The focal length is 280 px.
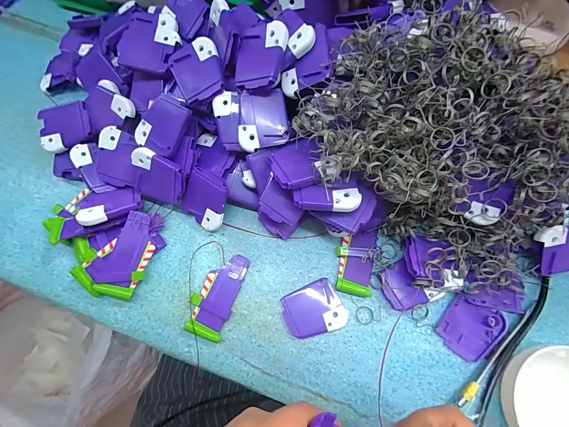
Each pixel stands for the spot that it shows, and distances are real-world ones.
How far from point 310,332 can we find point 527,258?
0.254 meters

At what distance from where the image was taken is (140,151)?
0.987ft

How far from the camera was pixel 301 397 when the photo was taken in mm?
274

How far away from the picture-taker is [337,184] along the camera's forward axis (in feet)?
0.849

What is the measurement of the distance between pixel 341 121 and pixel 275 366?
0.816ft

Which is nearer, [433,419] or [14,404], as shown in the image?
[433,419]

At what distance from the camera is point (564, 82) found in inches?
8.53

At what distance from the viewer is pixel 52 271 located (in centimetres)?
31.3

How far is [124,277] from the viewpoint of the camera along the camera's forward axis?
29.6 cm

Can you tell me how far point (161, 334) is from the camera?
0.293 m

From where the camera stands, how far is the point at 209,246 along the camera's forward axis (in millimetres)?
322

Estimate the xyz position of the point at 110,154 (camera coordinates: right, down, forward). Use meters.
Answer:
(-0.197, -0.067, 0.317)

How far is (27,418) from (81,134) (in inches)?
24.39

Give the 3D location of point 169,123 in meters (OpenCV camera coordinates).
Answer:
(-0.122, -0.096, 0.298)

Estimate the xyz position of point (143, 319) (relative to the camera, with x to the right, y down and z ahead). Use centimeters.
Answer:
(-15.0, 11.2, 29.8)

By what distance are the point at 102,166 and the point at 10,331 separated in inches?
23.88

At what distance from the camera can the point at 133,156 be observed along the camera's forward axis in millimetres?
303

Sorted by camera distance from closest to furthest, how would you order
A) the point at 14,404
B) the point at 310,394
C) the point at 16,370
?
1. the point at 310,394
2. the point at 14,404
3. the point at 16,370

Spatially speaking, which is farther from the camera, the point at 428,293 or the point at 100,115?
the point at 100,115

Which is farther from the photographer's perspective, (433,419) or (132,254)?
(132,254)

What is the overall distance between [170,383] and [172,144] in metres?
0.354

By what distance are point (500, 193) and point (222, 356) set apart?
311 mm

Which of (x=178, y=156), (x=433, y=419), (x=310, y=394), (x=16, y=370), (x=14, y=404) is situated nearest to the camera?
(x=433, y=419)
